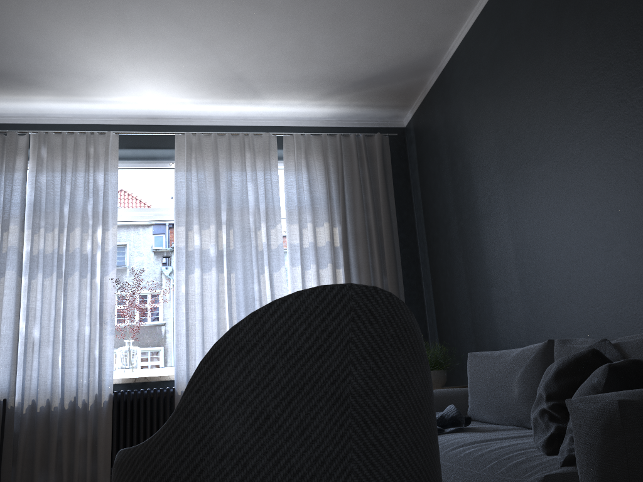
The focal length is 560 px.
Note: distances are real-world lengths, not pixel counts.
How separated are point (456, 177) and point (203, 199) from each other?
1975 mm

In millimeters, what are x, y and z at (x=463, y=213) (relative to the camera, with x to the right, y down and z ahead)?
(1007, -262, 3960)

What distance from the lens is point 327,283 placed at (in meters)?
4.45

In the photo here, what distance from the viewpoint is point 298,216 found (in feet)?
14.9

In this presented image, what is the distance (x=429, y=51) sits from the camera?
4095 millimetres

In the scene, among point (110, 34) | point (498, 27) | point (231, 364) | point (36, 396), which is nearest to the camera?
point (231, 364)

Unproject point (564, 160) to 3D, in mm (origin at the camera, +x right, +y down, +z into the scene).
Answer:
(1208, -443, 2771)

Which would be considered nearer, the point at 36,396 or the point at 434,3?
the point at 434,3

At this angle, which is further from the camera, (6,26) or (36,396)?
(36,396)

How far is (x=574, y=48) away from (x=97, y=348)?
142 inches

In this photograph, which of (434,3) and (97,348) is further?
(97,348)

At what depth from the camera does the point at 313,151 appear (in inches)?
187

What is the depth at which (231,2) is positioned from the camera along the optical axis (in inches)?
135

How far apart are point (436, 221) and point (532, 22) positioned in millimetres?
1782

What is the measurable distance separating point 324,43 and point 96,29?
1.51 meters

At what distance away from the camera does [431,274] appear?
4594mm

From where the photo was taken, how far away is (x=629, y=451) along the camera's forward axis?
1.15 m

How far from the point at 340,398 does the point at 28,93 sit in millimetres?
4324

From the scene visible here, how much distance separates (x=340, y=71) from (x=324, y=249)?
1389 mm

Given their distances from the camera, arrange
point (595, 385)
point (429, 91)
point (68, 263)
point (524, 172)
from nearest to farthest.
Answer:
point (595, 385) < point (524, 172) < point (68, 263) < point (429, 91)

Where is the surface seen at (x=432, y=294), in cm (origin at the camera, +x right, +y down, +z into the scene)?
(92, 36, 458)

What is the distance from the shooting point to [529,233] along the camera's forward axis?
3.10 metres

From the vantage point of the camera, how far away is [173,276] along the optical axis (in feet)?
15.4
